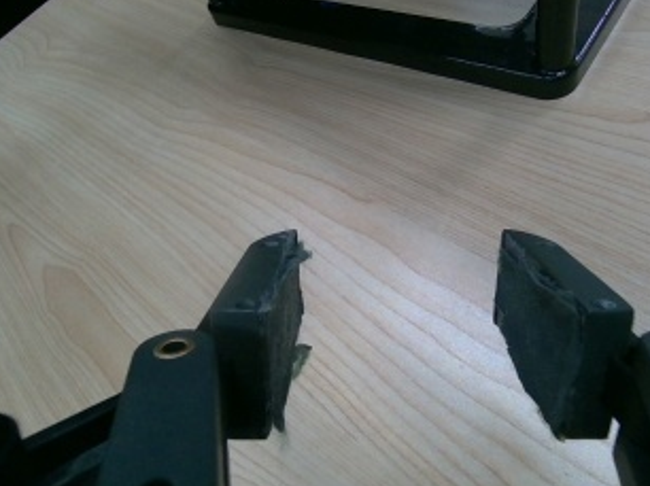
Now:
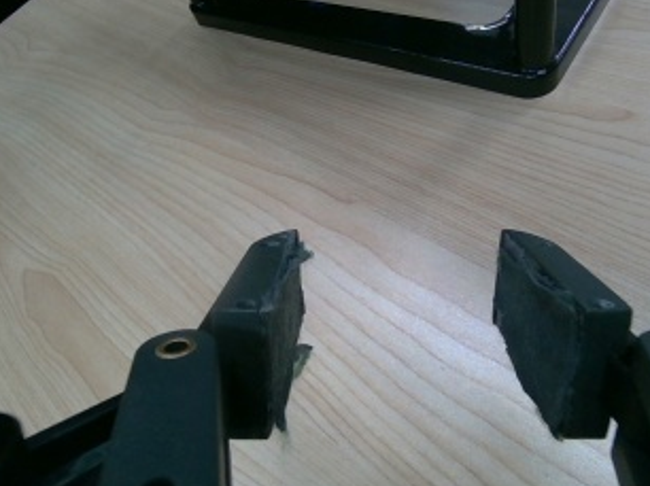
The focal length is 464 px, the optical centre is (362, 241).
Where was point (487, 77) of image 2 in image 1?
[506, 78]
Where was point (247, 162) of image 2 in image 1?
[265, 161]
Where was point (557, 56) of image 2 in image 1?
[577, 58]
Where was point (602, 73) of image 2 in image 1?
[621, 75]
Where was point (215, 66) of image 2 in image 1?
[233, 66]
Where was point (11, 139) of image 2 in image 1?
[31, 136]
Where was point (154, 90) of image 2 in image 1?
[172, 89]
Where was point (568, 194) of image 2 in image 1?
[587, 195]
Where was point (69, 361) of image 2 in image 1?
[89, 355]
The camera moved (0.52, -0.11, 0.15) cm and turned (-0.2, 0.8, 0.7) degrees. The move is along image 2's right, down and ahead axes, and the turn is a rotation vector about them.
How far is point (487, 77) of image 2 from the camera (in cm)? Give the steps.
In image 1: (506, 78)
Lens distortion: small
With the camera's turn undone = (506, 78) rotated by (0.2, -0.8, -0.7) degrees = (497, 75)
Disparity in x = 497 − 487 = 10 px
Pixels from centre = 497 − 362 = 135 px
Depth = (focal length × move right − pixels from centre × move ahead) / disparity = (464 × 0.52 − 135 × 0.15) / 10 = (241.28 − 20.25) / 10 = 221.03 / 10 = 22.1 cm
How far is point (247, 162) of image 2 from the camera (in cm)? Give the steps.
In image 1: (265, 161)
Lens distortion: small
With the camera's turn undone = (265, 161) rotated by (0.2, -0.8, -0.7) degrees = (257, 160)
Disparity in x = 257 − 247 = 10 px
Pixels from centre = 257 − 362 = -105 px
Depth = (focal length × move right − pixels from centre × move ahead) / disparity = (464 × 0.52 − (-105) × 0.15) / 10 = (241.28 − (-15.75)) / 10 = 257.03 / 10 = 25.7 cm
